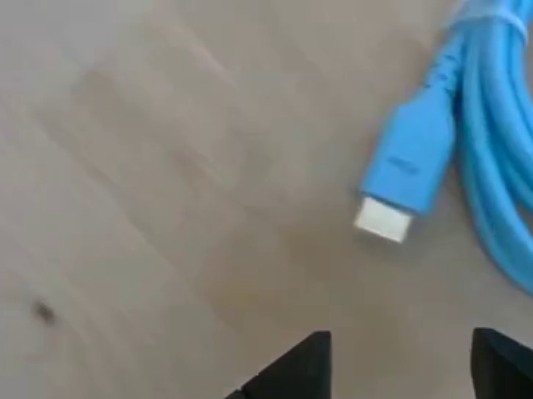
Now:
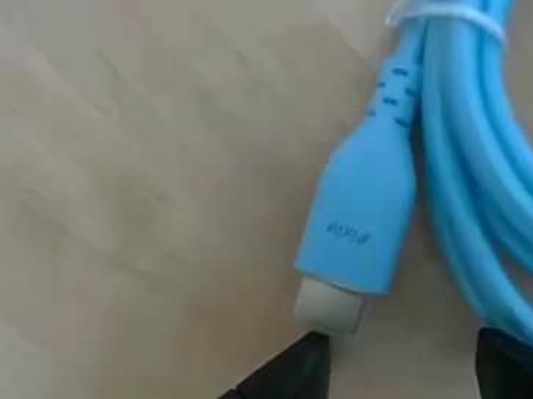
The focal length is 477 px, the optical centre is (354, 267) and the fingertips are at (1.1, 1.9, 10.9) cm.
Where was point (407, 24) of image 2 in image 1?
[458, 27]
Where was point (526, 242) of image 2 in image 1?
out of view
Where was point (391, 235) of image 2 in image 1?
[434, 169]
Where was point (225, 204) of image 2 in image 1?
[311, 150]
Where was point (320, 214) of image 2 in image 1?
[383, 151]
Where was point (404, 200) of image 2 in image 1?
[446, 145]
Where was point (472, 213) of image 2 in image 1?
[494, 161]
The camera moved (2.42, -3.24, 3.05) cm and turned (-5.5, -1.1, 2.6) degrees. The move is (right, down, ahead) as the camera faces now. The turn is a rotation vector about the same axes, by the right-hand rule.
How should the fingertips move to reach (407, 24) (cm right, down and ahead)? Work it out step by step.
Match in image 1: (458, 27)
Lens distortion: small
Corrected for the turn = (458, 27) rotated by (5.5, 1.1, -2.6) degrees = (461, -40)
Disparity in y = -40 - 24 = -64 px
Pixels from centre = -40 - 267 = -307 px
Depth = (focal length · move down - pixels from centre · move ahead) / disparity = (477 · (-3.24) - (-307) · 3.05) / (-64) = (-1545.48 - (-936.35)) / (-64) = -609.13 / (-64) = 9.5 cm
Right of the camera = (x - centre x) · depth / focal length = (407 - 354) · 9.5 / 477 = 1.1 cm
Down from the camera = (y - centre y) · depth / focal length = (24 - 267) · 9.5 / 477 = -4.8 cm
From the fingertips = (right, down, depth) - fingertips = (1.1, -4.8, 9.5) - (1.1, 1.9, 10.9) = (0.0, -6.7, -1.4) cm
Between the fingers? no
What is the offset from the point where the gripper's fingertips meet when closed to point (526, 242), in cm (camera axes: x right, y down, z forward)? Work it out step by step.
Match in image 1: out of view, so can't triangulate
Estimated depth ≈ 9.3 cm
Right of the camera = (x - centre x) · depth / focal length = (526 - 354) · 9.3 / 477 = 3.4 cm
Down from the camera = (y - centre y) · depth / focal length = (242 - 267) · 9.3 / 477 = -0.5 cm
From the fingertips = (right, down, depth) - fingertips = (3.4, -0.5, 9.3) - (1.1, 1.9, 10.9) = (2.3, -2.4, -1.6) cm
Between the fingers? no
